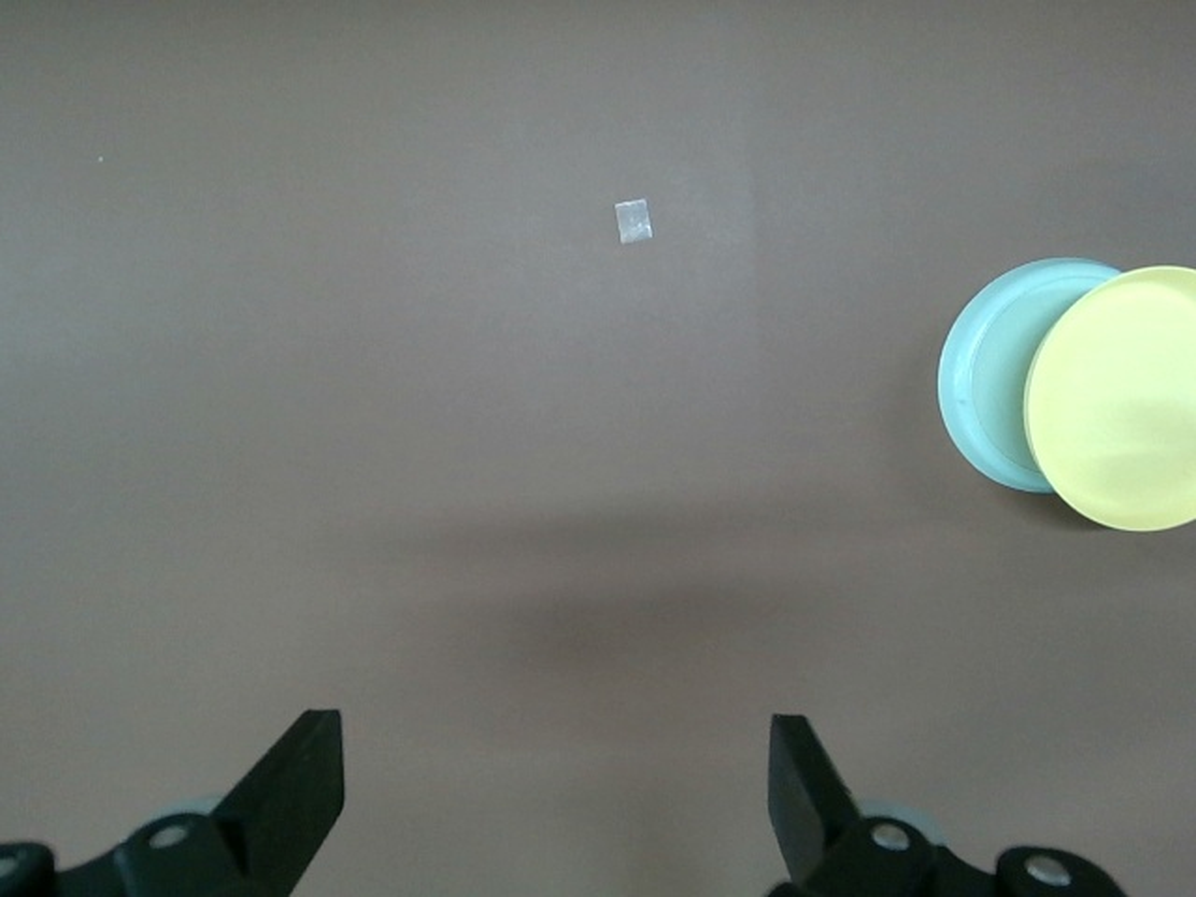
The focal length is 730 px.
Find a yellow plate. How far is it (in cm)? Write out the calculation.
Location: (1110, 387)
Edge pixels: (1110, 281), (1110, 526)
Size in the image = 526 - 281 = 245 px
Physical size ≈ 16.1 cm
Distance from the camera = focal length * physical size / size in the image = 730 * 16.1 / 245 = 48.0 cm
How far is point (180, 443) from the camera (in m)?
0.59
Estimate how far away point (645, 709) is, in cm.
60.7
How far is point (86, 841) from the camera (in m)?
0.65
